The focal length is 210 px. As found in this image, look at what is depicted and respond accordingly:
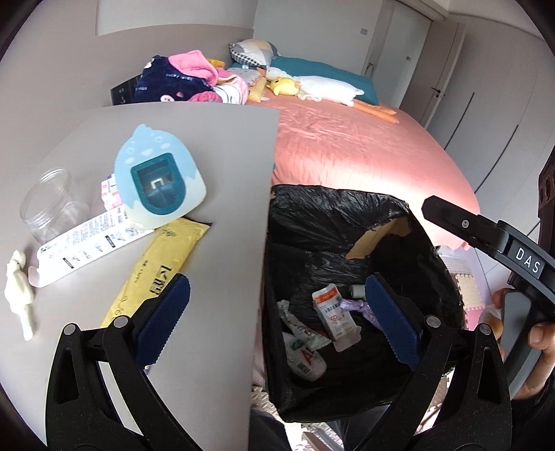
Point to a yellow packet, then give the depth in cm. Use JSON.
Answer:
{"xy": [163, 267], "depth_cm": 14.4}

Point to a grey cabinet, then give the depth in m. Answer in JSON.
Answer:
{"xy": [229, 166], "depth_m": 0.265}

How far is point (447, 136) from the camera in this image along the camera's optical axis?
182.5cm

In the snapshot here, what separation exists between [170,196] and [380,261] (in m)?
0.511

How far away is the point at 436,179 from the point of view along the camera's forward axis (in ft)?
3.218

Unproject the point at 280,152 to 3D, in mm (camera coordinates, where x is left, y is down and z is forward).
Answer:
(-5, -276, 836)

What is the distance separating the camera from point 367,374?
33.3 cm

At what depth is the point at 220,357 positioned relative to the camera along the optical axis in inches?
5.12

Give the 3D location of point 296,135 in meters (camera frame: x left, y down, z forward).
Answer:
(-0.079, -0.396, 0.933)

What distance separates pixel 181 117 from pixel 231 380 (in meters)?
0.410

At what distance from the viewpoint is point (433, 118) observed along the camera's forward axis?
6.615ft

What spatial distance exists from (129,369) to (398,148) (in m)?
1.409

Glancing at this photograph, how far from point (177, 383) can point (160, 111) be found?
1.502 ft

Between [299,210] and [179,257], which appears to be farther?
[299,210]

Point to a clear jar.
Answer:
(48, 204)

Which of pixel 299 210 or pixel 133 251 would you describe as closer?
pixel 133 251

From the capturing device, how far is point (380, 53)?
2707 mm

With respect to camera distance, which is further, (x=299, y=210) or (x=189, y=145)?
(x=299, y=210)

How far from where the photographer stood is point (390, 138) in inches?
46.53

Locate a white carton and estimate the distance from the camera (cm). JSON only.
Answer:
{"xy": [334, 317], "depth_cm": 41.8}

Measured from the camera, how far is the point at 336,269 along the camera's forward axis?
1.722ft

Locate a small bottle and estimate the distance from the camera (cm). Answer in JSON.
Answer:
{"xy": [305, 360], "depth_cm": 34.9}

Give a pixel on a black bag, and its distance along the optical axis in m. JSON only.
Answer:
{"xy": [333, 215], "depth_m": 0.427}
